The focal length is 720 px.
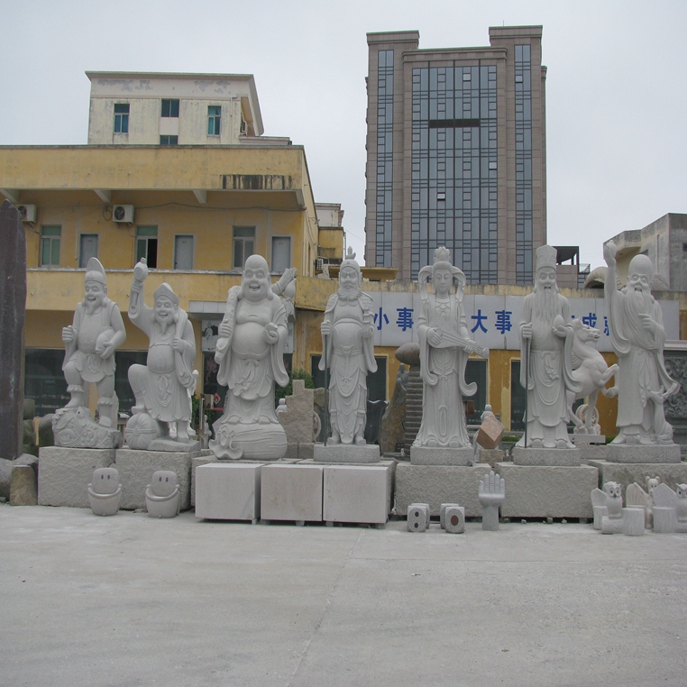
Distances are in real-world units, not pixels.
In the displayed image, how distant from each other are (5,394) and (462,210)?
116 ft

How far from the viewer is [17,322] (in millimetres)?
9374

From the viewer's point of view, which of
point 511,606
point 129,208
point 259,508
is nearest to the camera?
point 511,606

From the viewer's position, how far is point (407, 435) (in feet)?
38.7

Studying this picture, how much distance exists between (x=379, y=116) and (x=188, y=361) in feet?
124

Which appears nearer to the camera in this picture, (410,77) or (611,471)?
(611,471)

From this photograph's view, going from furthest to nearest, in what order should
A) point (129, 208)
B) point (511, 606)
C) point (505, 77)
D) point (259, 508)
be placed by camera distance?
1. point (505, 77)
2. point (129, 208)
3. point (259, 508)
4. point (511, 606)

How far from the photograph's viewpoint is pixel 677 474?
7501 mm

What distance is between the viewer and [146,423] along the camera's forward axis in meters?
8.15

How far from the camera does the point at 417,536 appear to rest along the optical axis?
261 inches

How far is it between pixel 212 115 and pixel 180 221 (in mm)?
8175

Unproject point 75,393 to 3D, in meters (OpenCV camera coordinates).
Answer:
(-3.19, 0.59, 8.55)

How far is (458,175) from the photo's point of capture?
4222cm

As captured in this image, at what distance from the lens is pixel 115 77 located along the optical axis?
87.2ft

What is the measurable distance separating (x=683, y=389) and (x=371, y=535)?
40.3 feet

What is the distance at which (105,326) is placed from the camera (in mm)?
8572

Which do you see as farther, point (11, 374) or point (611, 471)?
point (11, 374)

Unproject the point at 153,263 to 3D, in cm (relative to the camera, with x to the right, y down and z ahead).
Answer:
(-533, -224, 2019)

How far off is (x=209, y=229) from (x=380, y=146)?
2554 cm

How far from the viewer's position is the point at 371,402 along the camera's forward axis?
15.2 m

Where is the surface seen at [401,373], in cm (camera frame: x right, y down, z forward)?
(112, 58, 1376)

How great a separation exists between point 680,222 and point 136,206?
18.7m

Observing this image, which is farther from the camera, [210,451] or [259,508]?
[210,451]
